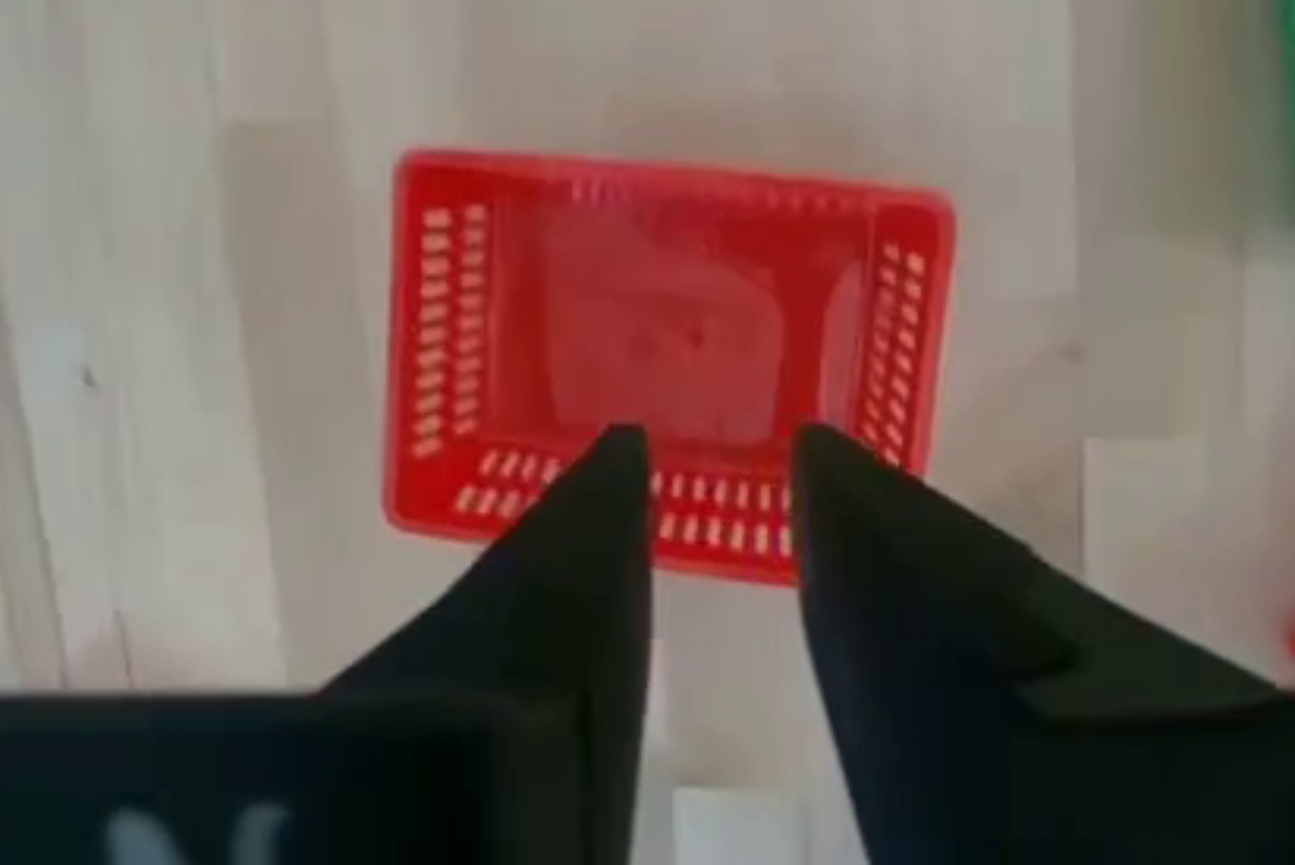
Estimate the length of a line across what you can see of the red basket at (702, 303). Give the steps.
Actual size ≈ 15.1 cm
Edge pixels: (392, 338), (933, 395)
Size in pixels = √((933 − 392)² + (395 − 338)²) = 544 px
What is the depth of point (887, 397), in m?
0.30
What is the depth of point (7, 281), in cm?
37.8
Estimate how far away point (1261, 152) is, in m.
0.29
